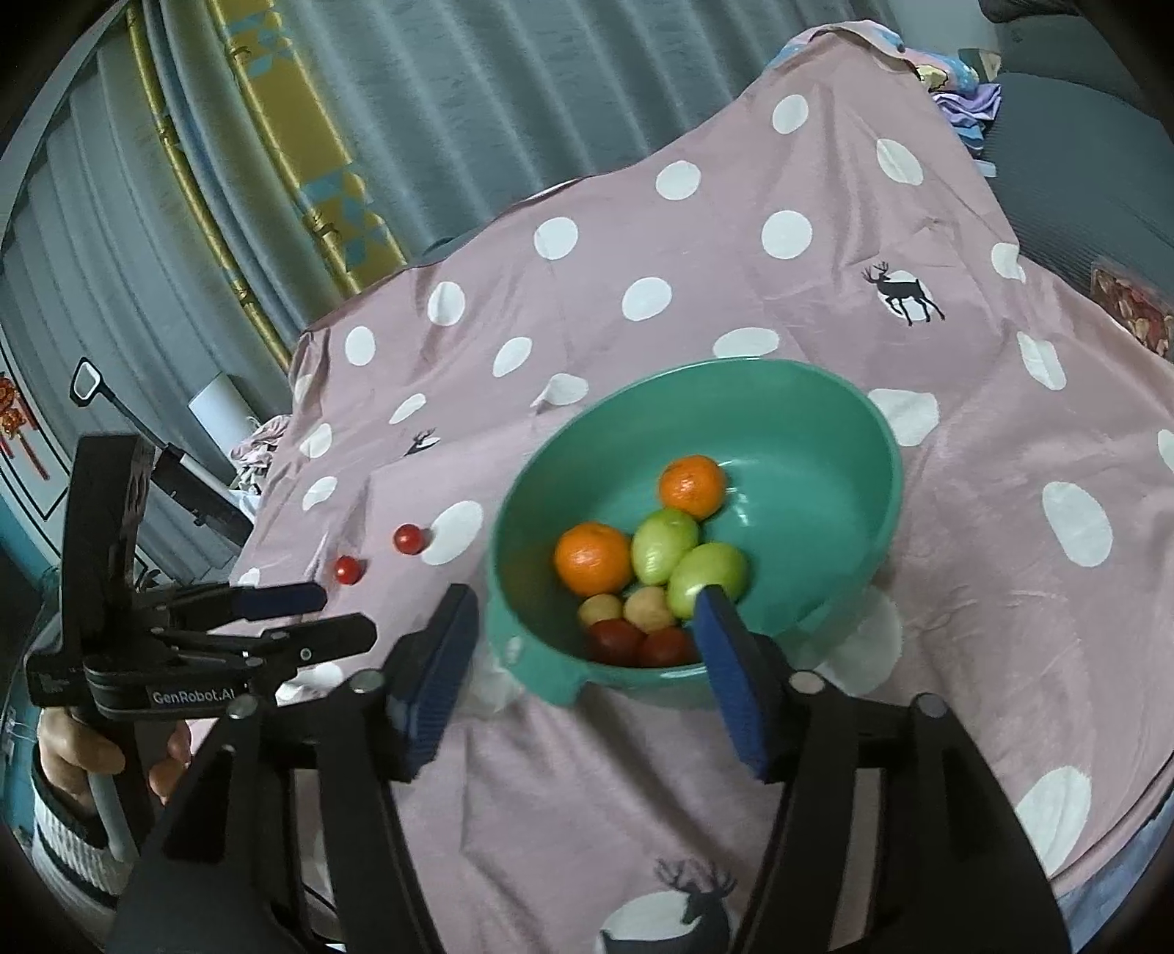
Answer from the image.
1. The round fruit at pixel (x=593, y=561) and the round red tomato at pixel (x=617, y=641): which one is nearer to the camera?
the round red tomato
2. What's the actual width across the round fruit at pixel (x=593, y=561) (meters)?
0.044 m
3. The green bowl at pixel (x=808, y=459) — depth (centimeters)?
24.8 cm
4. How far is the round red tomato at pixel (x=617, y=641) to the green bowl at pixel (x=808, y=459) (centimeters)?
15.3 cm
